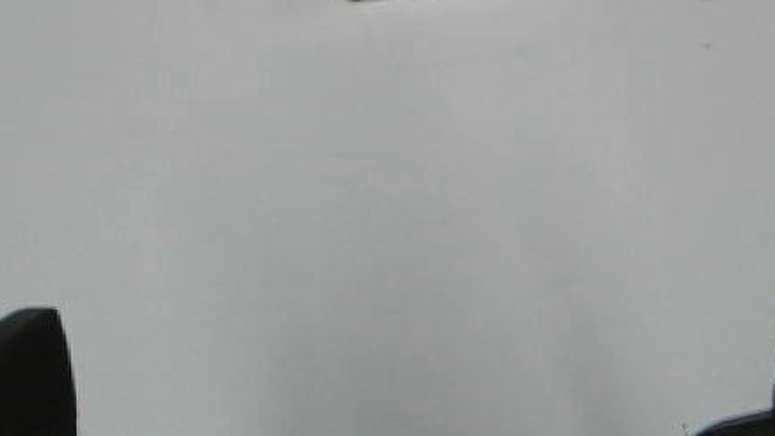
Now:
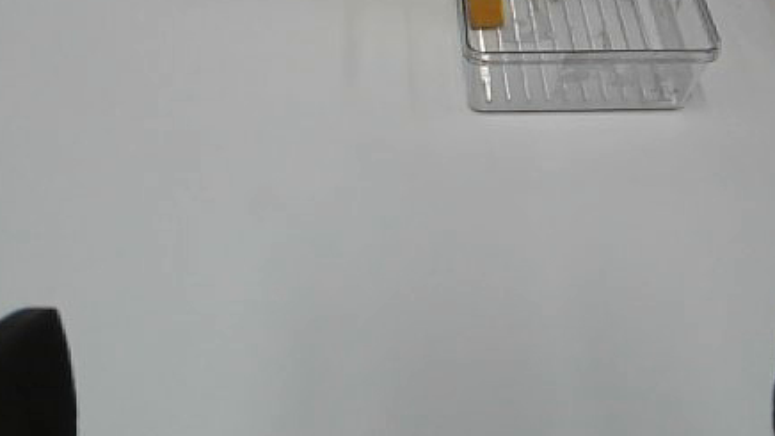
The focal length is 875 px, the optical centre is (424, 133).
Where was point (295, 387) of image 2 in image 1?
[201, 325]
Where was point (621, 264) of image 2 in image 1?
[519, 141]
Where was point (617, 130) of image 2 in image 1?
[500, 0]
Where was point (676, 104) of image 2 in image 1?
out of view
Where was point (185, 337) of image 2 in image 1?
[73, 294]
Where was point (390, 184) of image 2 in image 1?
[269, 94]
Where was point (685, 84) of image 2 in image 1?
out of view
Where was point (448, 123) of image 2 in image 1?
[323, 18]
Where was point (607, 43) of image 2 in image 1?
out of view
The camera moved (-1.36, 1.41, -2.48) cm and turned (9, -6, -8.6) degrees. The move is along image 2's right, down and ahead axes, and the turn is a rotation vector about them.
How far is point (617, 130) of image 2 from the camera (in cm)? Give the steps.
In image 1: (500, 0)
Lens distortion: small
Corrected for the turn = (500, 0) rotated by (-9, 6, 8.6) degrees = (601, 157)
Shift in y = 157 − 130 = 27 px
Pixels from centre = 157 − 133 = 24 px
Depth = (focal length × move down − pixels from centre × move ahead) ÷ shift = (875 × 1.41 − 24 × (-2.48)) ÷ 27 = (1233.75 − (-59.52)) ÷ 27 = 1293.27 ÷ 27 = 47.9 cm
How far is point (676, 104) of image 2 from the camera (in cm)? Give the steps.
In image 1: out of view, so can't triangulate
Depth by eye ≈ 48.8 cm
